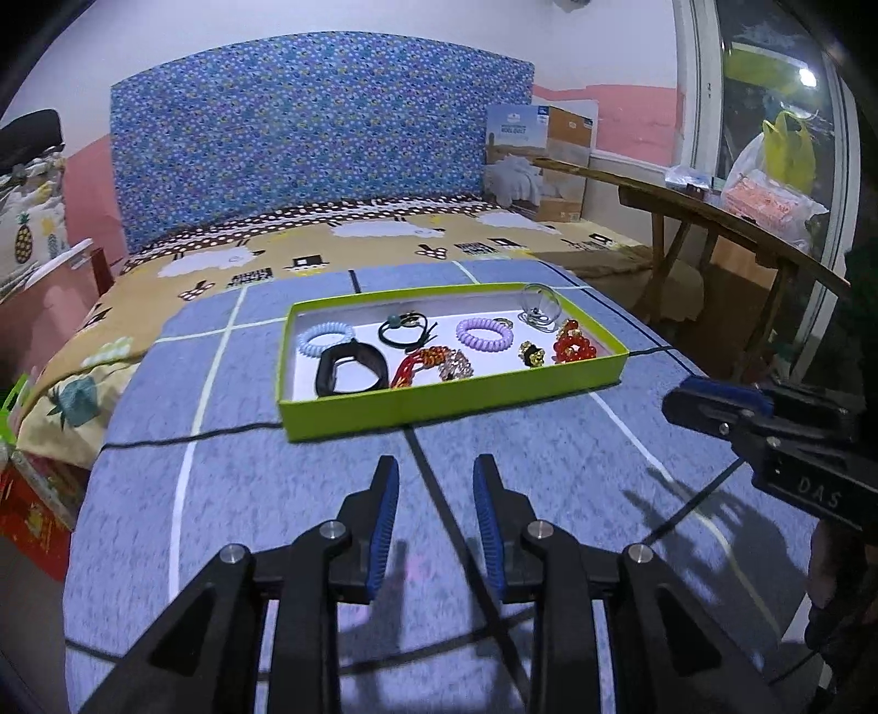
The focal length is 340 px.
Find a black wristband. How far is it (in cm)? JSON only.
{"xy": [364, 353], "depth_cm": 26.9}
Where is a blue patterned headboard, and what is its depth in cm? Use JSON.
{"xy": [254, 127], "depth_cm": 90.8}
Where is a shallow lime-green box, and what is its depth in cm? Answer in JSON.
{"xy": [355, 412], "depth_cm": 20.5}
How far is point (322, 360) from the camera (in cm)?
24.7
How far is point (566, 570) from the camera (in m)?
0.063
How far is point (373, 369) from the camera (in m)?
0.266
